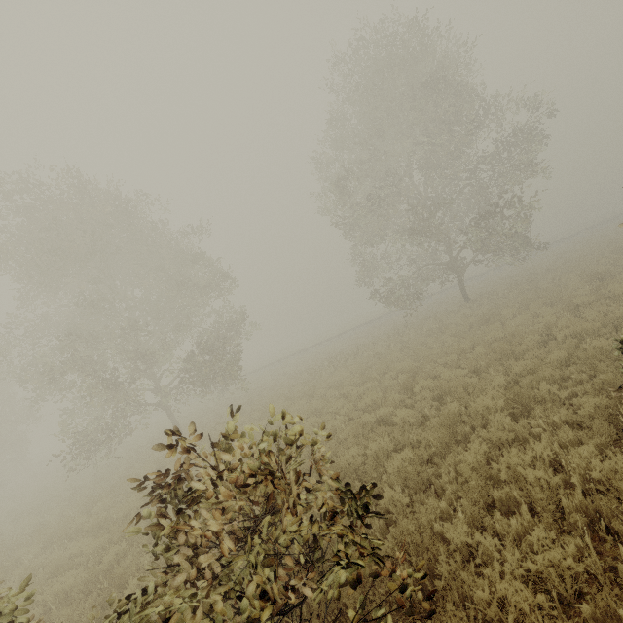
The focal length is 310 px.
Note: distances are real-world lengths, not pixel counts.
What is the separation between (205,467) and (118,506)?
11.3 m

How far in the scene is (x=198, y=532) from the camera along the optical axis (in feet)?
6.97

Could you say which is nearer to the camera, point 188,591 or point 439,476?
point 188,591

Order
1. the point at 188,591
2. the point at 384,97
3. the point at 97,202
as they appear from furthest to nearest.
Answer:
the point at 384,97, the point at 97,202, the point at 188,591

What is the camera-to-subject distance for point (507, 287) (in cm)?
2067

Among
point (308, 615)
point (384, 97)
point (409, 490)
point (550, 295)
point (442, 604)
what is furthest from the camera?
point (384, 97)

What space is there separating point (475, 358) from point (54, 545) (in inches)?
604

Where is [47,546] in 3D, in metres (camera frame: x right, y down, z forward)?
(-9.19, 8.18, 10.84)

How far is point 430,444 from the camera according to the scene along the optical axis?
264 inches

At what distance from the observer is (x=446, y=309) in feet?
79.0

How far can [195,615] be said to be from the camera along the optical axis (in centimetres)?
226

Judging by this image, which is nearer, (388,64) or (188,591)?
(188,591)

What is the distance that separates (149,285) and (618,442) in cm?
2363

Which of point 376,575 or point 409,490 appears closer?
point 376,575

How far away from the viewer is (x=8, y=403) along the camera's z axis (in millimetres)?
28594

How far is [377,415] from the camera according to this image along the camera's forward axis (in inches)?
373

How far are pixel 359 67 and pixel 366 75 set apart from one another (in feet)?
1.87

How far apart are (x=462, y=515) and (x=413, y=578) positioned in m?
1.28

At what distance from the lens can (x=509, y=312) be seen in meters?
14.0

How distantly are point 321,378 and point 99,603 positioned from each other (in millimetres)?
13025

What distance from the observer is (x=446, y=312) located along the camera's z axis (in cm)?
2292

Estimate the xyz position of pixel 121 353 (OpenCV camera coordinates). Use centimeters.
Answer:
(-1026, 228, 1680)

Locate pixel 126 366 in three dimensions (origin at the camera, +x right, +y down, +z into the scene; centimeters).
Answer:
(-1043, 309, 1752)
